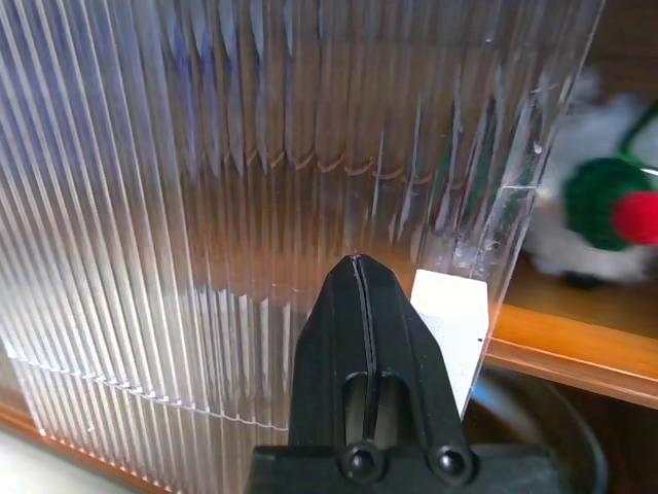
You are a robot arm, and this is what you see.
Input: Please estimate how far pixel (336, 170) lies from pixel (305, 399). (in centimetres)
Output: 8 centimetres
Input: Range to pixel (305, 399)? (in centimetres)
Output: 7 centimetres
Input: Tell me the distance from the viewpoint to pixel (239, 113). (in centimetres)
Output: 13 centimetres
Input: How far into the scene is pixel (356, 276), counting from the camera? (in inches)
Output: 3 inches
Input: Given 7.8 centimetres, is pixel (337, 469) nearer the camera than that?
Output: yep
